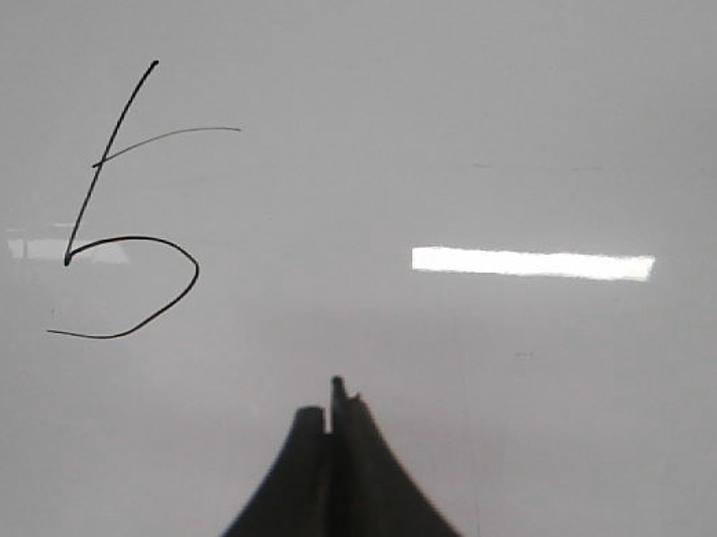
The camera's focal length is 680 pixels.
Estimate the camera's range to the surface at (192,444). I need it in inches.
15.3 in
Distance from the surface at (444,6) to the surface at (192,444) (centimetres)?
28.3 cm
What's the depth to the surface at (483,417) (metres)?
0.364 m
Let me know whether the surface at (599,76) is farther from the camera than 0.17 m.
yes
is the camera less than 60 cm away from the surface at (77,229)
yes
